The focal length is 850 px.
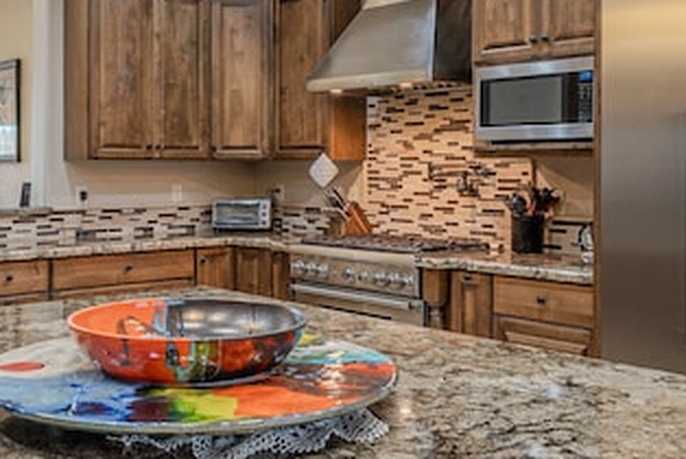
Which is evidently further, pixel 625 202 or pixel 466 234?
pixel 466 234

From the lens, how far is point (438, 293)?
11.9ft

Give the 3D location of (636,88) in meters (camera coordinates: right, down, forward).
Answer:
(0.99, -0.48, 2.93)

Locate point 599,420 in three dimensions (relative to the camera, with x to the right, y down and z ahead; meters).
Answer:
(0.35, 0.26, 1.25)

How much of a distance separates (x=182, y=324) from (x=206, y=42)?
11.8 ft

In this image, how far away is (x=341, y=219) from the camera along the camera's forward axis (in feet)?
15.9

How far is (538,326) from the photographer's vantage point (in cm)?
335

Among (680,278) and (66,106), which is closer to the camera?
(680,278)

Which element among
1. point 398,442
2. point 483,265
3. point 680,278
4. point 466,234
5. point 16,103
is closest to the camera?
point 398,442

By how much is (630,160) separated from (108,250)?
249 centimetres

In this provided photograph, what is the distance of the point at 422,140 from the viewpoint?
14.7ft

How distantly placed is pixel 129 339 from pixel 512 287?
8.04 ft

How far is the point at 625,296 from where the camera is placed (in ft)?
9.83

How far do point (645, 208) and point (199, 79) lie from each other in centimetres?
275

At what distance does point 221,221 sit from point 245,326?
3.50m

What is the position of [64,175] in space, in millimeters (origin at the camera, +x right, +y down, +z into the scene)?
(-1549, -295, 4583)

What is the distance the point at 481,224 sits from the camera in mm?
4230

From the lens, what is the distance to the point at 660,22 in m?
2.86

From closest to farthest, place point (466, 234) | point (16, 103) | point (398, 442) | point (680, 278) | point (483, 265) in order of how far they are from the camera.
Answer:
point (398, 442), point (680, 278), point (483, 265), point (466, 234), point (16, 103)

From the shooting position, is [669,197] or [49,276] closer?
[669,197]

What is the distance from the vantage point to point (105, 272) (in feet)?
13.9

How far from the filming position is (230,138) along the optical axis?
16.0 ft

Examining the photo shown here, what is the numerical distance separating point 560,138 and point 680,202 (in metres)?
0.67
